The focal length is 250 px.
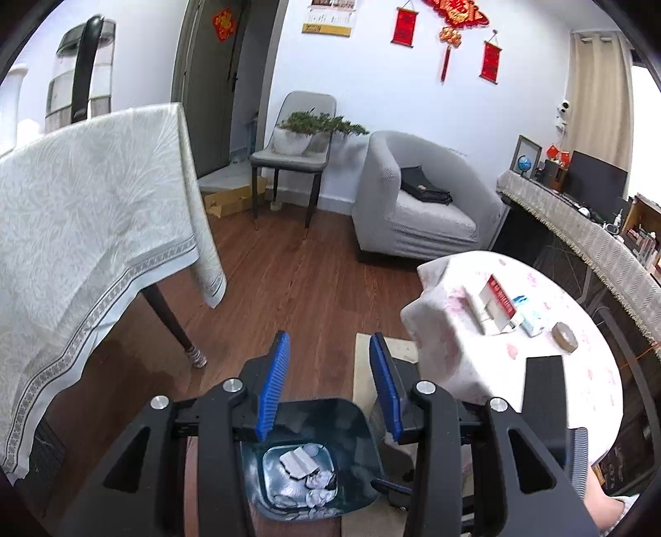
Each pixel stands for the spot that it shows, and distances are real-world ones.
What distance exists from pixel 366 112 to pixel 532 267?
5.375 ft

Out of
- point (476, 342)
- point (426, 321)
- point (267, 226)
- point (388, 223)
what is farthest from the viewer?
point (267, 226)

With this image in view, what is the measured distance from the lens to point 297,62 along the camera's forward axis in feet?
4.02

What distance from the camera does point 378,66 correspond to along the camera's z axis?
3.906 ft

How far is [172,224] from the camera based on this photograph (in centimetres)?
35.7

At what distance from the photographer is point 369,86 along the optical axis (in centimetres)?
128.2

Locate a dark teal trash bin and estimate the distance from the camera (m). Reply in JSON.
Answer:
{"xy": [355, 430], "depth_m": 0.435}

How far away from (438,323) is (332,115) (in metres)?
1.47

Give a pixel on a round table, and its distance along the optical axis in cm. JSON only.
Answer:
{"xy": [492, 365], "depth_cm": 23.8}

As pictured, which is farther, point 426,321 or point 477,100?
point 477,100

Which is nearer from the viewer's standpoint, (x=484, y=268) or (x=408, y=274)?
(x=484, y=268)

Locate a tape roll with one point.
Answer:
(565,337)

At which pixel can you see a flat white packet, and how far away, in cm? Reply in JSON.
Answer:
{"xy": [300, 461], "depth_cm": 49.4}

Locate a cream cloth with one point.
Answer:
[83, 215]

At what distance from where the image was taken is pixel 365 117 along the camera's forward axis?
1.41 m

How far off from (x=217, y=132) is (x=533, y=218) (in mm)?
2900

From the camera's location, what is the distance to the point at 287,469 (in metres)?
0.47

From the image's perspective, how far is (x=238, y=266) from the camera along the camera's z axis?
1139mm

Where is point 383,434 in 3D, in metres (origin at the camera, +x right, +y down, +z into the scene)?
(0.134, 0.389, 0.512)

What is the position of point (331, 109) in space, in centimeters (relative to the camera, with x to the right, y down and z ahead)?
(2.0, -101.8, 133.8)

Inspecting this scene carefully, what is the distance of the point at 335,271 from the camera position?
123.5cm

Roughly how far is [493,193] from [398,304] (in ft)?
2.58
